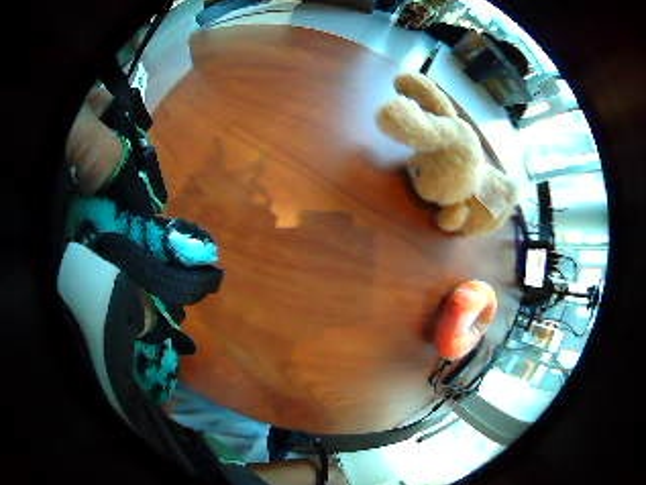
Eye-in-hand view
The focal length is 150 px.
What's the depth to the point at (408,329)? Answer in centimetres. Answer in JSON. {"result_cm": 14.6}
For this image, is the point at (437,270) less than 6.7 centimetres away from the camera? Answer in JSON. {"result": false}
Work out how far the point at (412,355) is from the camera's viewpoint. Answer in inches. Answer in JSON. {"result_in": 5.9}
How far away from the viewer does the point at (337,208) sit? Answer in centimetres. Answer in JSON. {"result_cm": 13.1}
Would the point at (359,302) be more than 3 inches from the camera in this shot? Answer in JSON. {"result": true}
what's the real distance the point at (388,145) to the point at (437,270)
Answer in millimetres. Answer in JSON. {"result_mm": 151}
